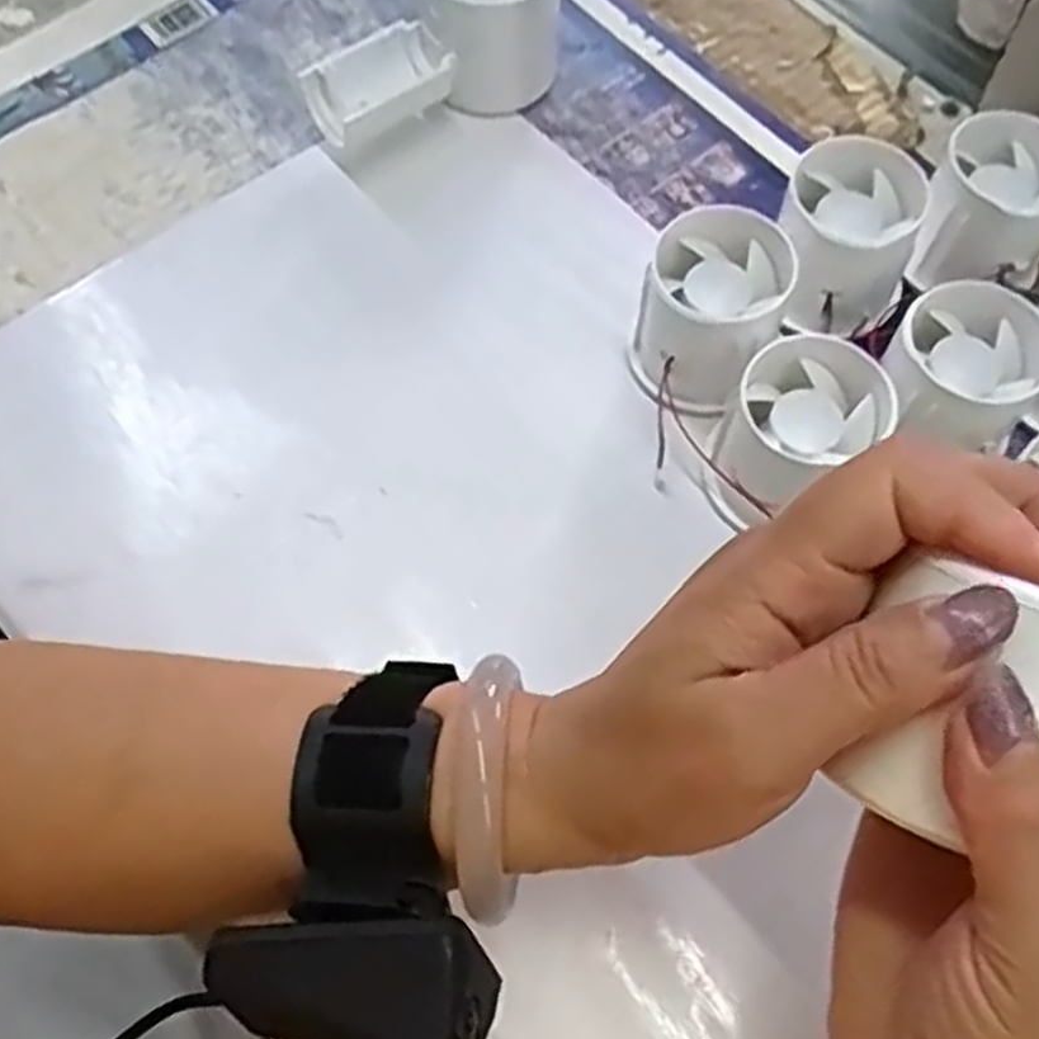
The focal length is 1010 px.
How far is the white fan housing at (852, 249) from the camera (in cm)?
38.6
